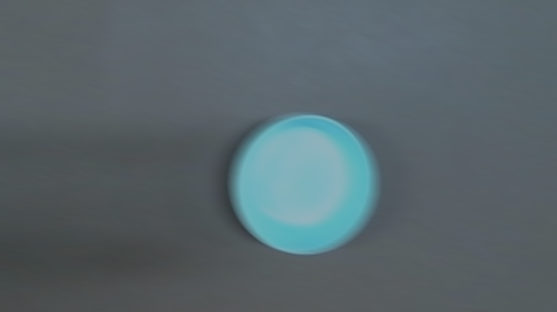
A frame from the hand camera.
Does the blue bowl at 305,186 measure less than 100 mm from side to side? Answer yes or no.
no
